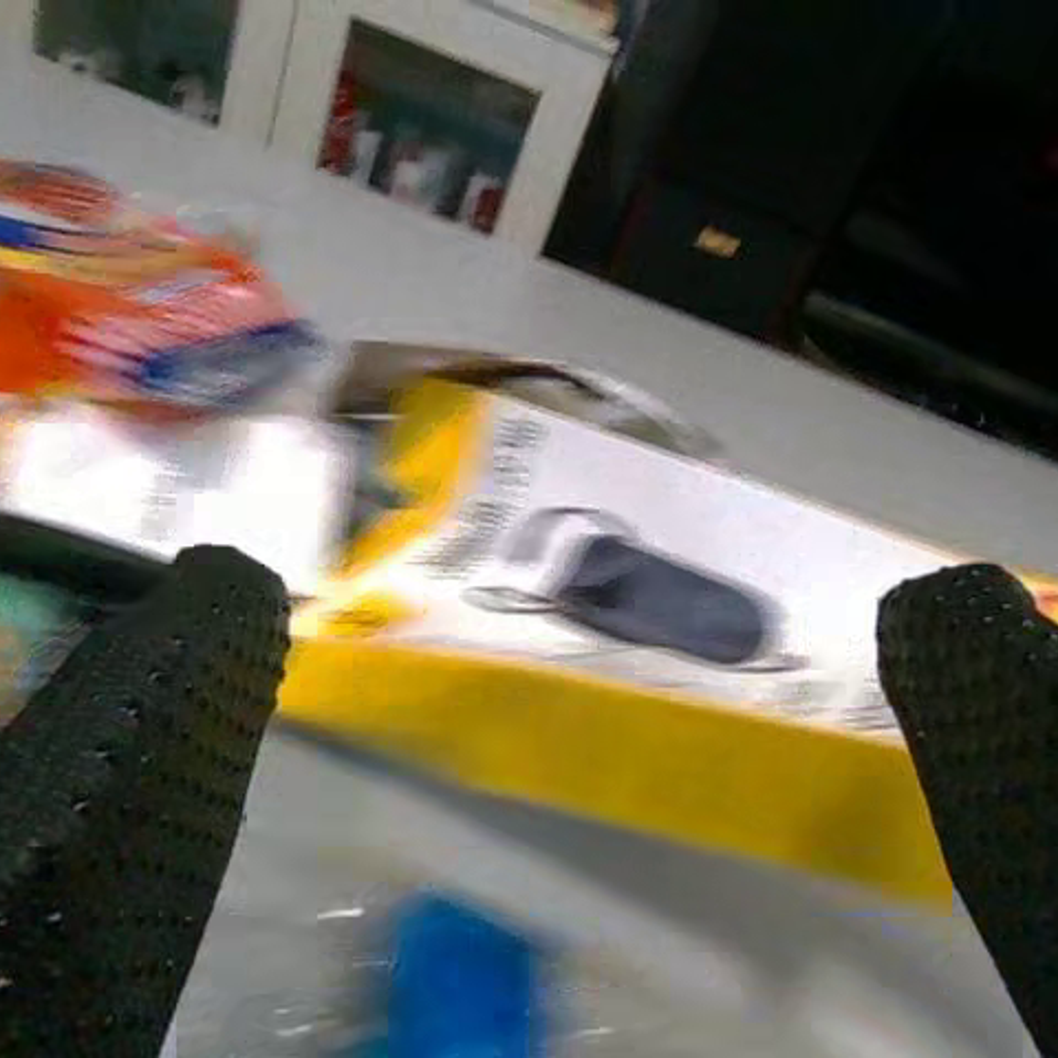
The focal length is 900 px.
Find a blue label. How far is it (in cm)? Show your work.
Pixel: (450, 979)
Endpoints: (389, 976), (545, 976)
Span in pixels = 545 - 389 = 156 px
Real span: about 2.2 cm
Distance from the camera = focal length * real span / span in pixels = 900 * 2.2 / 156 = 12.7 cm
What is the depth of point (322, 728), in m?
0.204
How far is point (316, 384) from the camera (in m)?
0.285
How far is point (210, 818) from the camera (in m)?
0.078
